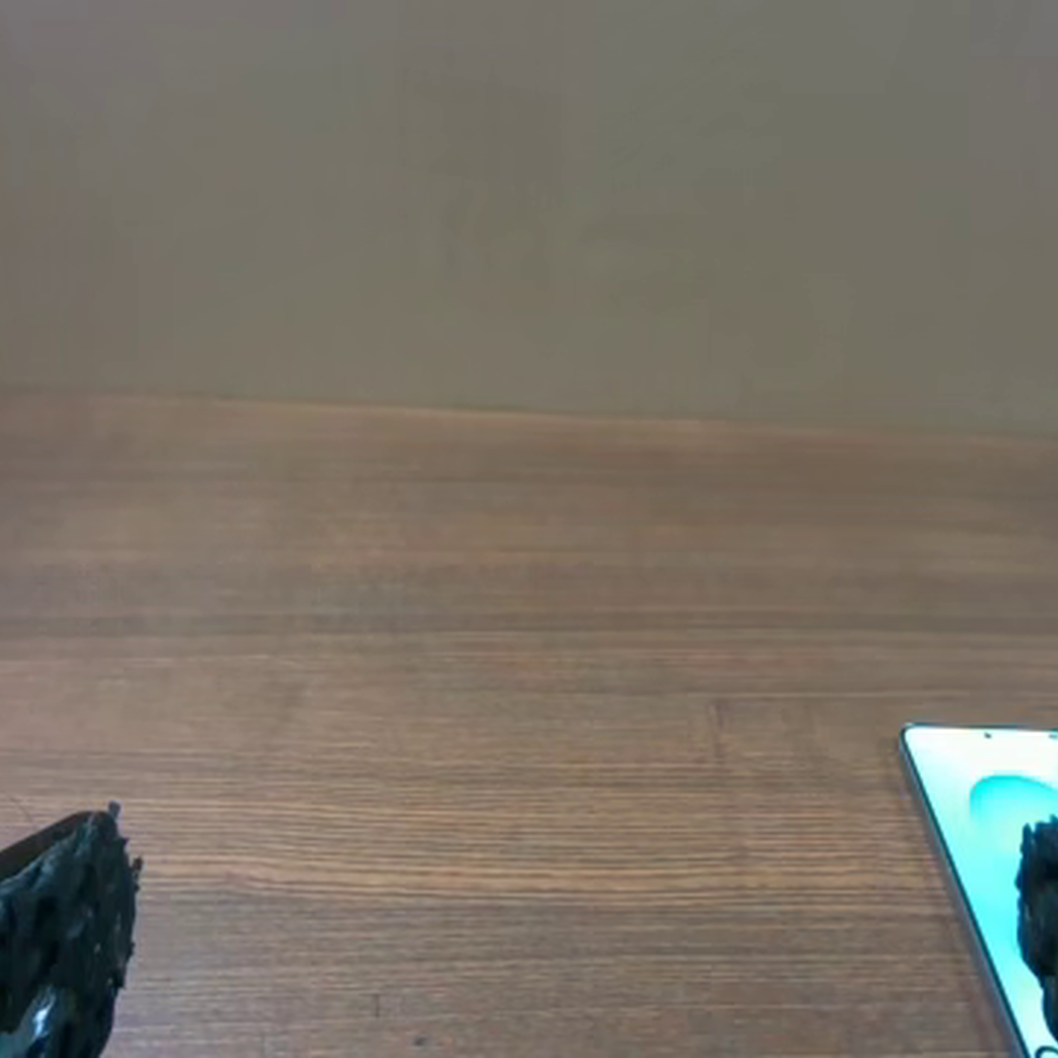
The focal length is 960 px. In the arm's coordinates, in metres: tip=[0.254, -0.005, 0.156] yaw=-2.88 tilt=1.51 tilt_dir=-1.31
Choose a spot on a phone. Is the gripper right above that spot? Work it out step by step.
Phone: pixel (1000, 777)
Going straight down, the gripper lands: below the image
Offset right in the image ≈ 0.154 m
Offset up in the image ≈ 0.184 m
Image right, in the arm's axes = (cos(yaw), sin(yaw)) = (cos(-2.88), sin(-2.88)) = (-0.966, -0.259)
Image up, in the arm's axes = (-sin(yaw), cos(yaw)) = (0.259, -0.966)
Move = offset right × image right + offset up × image up = 0.154 × (-0.966, -0.259) + 0.184 × (0.259, -0.966) = (-0.101, -0.218) m
New position = tip + move = (0.254, -0.005) + (-0.101, -0.218) = (0.153, -0.223) m
Length of the move = √((-0.101)² + (-0.218)²) = 0.240 m
Lined up (within 0.02 m)? 0.240 ≥ 0.02, so no
